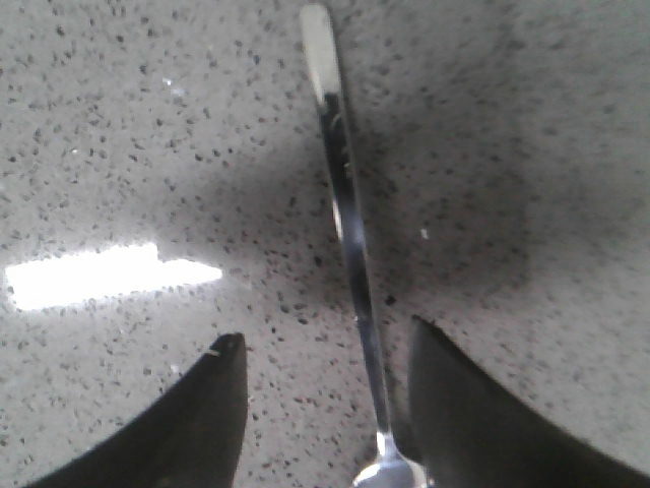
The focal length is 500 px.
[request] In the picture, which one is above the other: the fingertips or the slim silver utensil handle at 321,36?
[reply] the slim silver utensil handle at 321,36
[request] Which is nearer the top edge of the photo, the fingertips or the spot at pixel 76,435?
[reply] the fingertips
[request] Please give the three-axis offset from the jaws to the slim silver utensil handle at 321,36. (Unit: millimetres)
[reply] 4 millimetres to the left / 73 millimetres up / 59 millimetres forward
